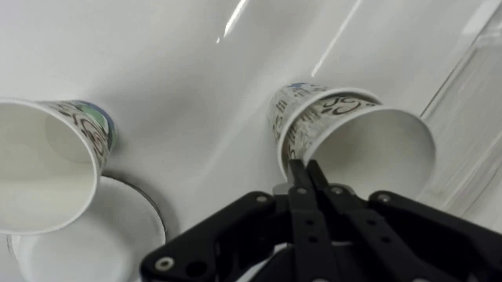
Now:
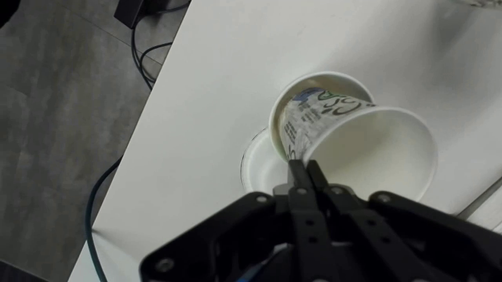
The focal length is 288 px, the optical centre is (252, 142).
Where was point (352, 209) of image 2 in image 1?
on the gripper
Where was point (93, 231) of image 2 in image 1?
out of view
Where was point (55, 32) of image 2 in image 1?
out of view
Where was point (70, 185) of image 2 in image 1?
out of view
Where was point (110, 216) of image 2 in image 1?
out of view
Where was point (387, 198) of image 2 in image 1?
on the gripper
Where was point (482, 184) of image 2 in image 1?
hidden
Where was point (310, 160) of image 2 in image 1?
on the gripper
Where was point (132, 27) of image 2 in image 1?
out of view
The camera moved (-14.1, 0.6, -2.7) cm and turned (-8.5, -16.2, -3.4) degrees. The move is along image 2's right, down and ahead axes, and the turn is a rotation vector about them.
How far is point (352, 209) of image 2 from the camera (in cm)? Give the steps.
Same point in image 1: it moves with the camera, so can't triangulate
Depth by eye ≈ 11.1 cm
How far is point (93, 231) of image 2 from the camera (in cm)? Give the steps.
Same point in image 1: out of view, so can't triangulate
Depth by eye ≈ 47.3 cm
